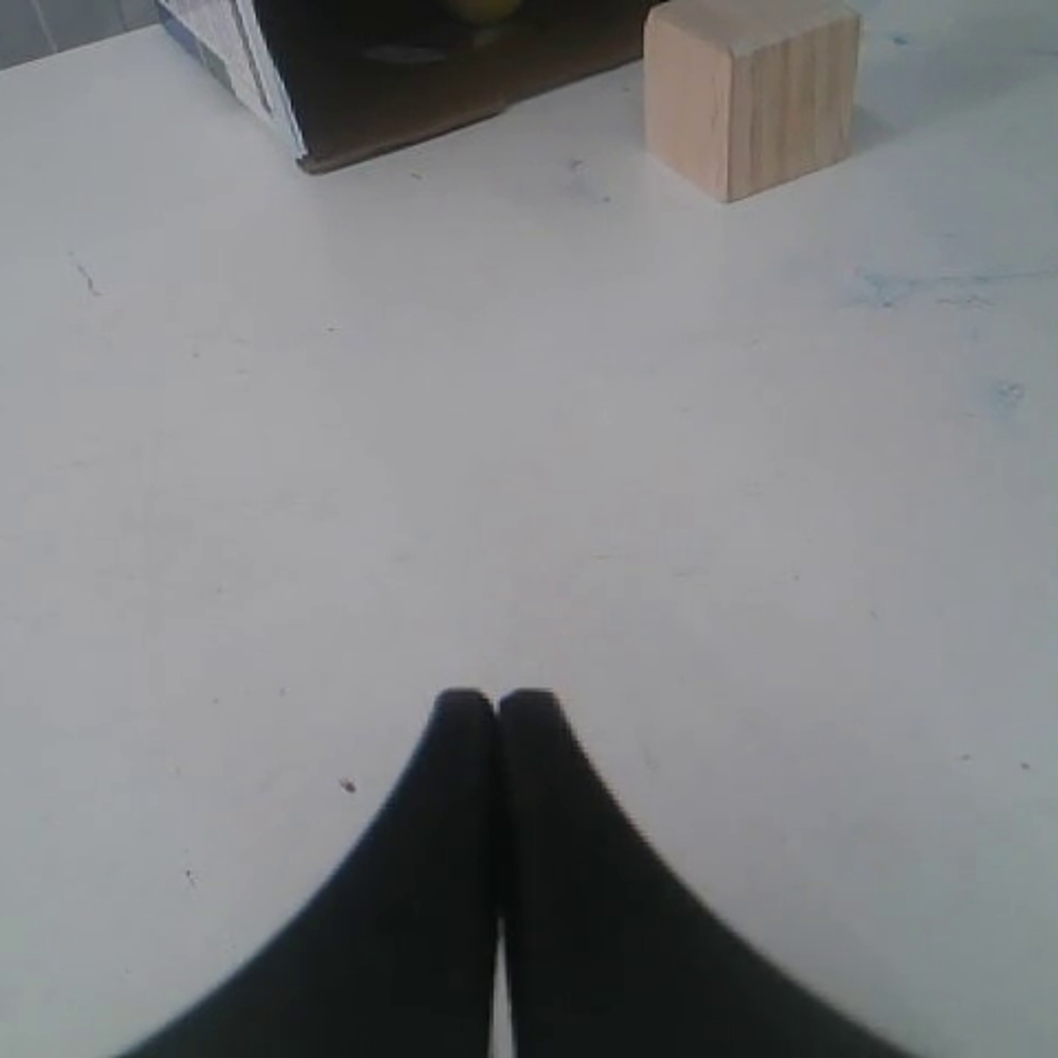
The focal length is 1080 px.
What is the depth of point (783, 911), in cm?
22.9
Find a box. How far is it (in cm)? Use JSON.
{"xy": [252, 56], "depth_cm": 47.3}
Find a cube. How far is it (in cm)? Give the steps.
Pixel: (752, 93)
Endpoints: (644, 101), (854, 101)
Apparent size = 854 - 644 = 210 px
Actual size ~ 8.5 cm
Distance = focal length * actual size / apparent size = 1080 * 8.5 / 210 = 43.7 cm
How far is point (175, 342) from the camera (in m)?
0.416
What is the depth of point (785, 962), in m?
0.221
